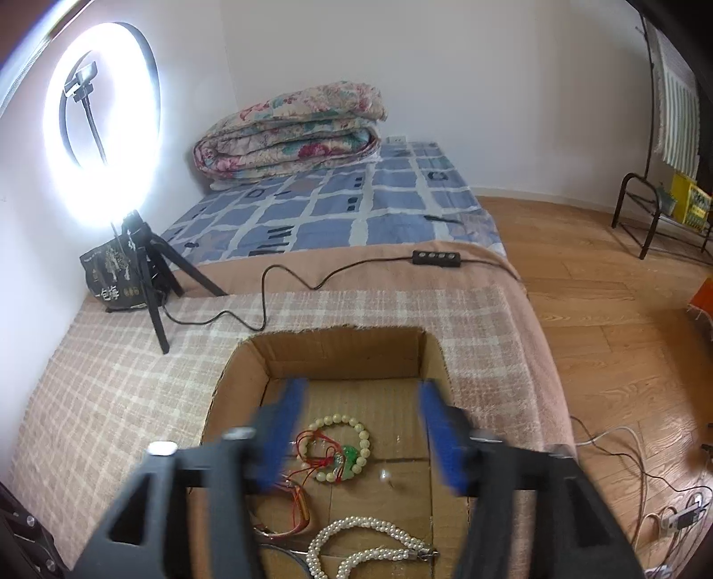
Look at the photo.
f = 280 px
est. distance the folded quilt at [290, 129] to the tripod at [137, 231]: 750 millimetres
est. distance the shallow cardboard box at [343, 351] to the surface at [532, 185]: 1587 millimetres
est. distance the surface at [437, 140] to the controller at [437, 257]: 1162 millimetres
est. distance the surface at [305, 442] to the loose pearl at [384, 475]: 70 millimetres
